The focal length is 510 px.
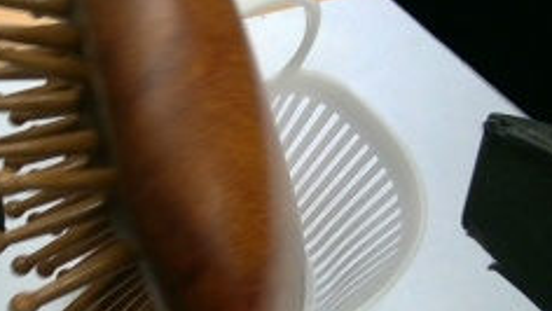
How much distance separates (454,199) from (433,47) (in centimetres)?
21.1

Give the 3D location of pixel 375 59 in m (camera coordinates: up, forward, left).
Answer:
(0.085, 0.477, -0.086)

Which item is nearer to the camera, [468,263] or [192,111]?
[192,111]

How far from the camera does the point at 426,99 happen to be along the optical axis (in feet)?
1.546

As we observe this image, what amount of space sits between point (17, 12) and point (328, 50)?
0.831 feet

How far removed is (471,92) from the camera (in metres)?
0.516

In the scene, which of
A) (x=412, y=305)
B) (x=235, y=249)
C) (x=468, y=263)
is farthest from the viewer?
(x=468, y=263)

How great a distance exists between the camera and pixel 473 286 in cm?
33.8

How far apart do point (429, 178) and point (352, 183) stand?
0.544 feet

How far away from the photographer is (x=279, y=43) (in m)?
0.429

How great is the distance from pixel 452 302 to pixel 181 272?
30.5cm

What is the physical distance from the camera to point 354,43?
482 millimetres

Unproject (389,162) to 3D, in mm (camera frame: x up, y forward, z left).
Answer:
(-3, 233, -49)

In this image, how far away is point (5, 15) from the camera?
0.335m

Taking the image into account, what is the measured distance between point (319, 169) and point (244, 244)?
8.16 inches

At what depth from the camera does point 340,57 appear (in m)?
0.455

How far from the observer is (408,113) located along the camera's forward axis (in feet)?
1.450

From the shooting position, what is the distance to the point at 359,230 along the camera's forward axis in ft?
0.786

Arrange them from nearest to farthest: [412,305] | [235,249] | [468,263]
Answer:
[235,249], [412,305], [468,263]

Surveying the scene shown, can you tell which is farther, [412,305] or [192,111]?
[412,305]

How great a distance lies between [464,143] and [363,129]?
0.776 feet

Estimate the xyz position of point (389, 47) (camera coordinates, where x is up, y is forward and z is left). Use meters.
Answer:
(0.101, 0.504, -0.104)

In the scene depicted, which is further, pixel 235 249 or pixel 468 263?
pixel 468 263
